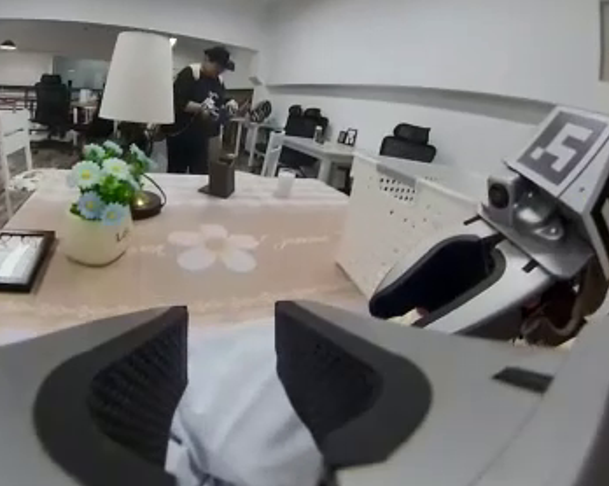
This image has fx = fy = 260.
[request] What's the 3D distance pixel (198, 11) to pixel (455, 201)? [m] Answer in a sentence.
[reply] The real-world distance between pixel (198, 11) and pixel (455, 201) is approximately 4.7 metres.
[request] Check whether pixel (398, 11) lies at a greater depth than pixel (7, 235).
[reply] Yes.
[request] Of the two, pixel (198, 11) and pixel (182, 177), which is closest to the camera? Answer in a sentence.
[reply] In the comparison between pixel (198, 11) and pixel (182, 177), the closer to the camera is pixel (182, 177).
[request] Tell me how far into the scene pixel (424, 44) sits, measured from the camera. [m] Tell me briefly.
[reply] The z-distance from the camera to pixel (424, 44) is 2.0 metres.
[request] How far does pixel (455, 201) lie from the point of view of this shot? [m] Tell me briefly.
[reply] Pixel (455, 201) is at a depth of 0.3 metres.
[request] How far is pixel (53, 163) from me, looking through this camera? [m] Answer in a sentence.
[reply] As far as I can tell, pixel (53, 163) is 2.2 metres from the camera.
